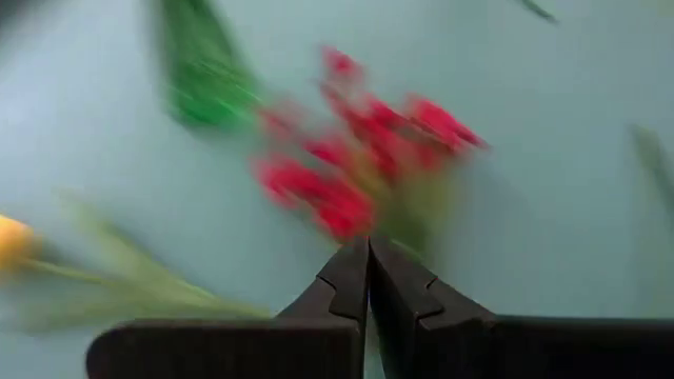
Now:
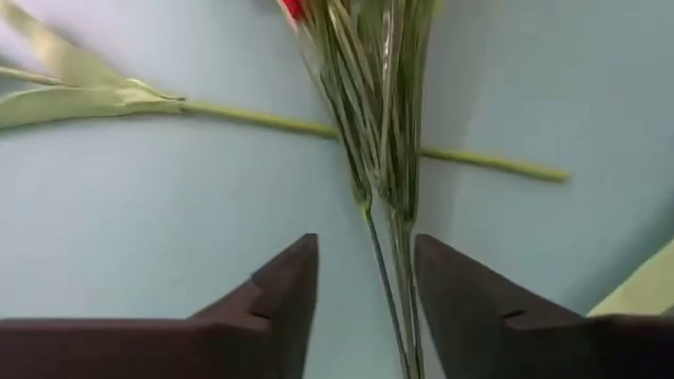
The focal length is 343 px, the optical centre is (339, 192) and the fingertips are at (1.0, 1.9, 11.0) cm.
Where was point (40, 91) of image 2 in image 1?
[98, 293]
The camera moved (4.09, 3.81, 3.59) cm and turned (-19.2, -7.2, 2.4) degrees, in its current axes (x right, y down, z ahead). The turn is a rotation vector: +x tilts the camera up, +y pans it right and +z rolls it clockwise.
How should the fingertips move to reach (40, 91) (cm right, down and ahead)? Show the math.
In image 1: (98, 293)
Lens distortion: small
Without the rotation = (98, 293) rotated by (19.2, 7.2, -2.4) degrees = (167, 180)
Disparity in x = 167 - 40 = 127 px
Pixels from centre = 167 - 339 = -172 px
Depth = (focal length * move right - pixels from centre * move ahead) / disparity = (343 * 4.09 - (-172) * 3.59) / 127 = (1402.87 - (-617.48)) / 127 = 2020.35 / 127 = 15.9 cm
Right of the camera: about -14.1 cm
Down from the camera: about -4.8 cm
From the fingertips = (right, down, depth) - fingertips = (-14.1, -4.8, 15.9) - (1.0, 1.9, 11.0) = (-15.1, -6.7, 4.9) cm
If I closed now, would that point be between the fingertips? no
